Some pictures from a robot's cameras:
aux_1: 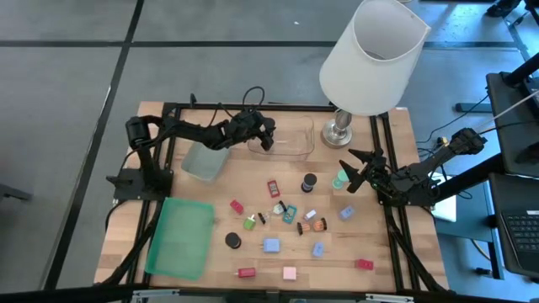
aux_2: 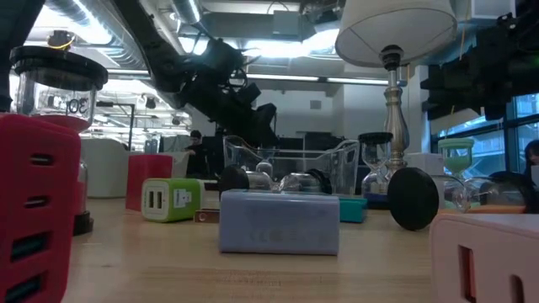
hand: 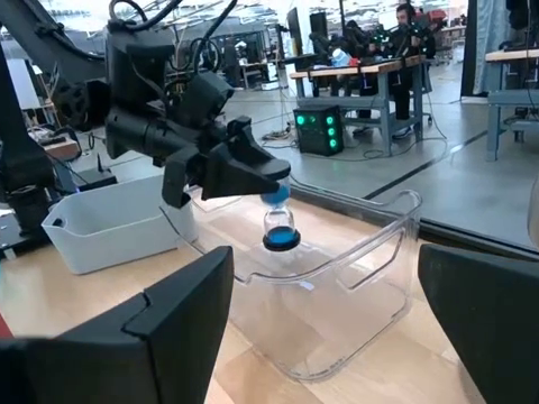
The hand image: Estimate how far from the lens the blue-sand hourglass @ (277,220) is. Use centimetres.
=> about 42.6 cm
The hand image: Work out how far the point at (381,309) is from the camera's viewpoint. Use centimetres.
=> about 34.4 cm
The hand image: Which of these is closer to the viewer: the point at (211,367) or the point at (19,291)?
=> the point at (211,367)
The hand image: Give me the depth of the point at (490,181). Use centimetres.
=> about 244.1 cm
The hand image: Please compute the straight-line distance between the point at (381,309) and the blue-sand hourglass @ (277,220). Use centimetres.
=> about 15.1 cm
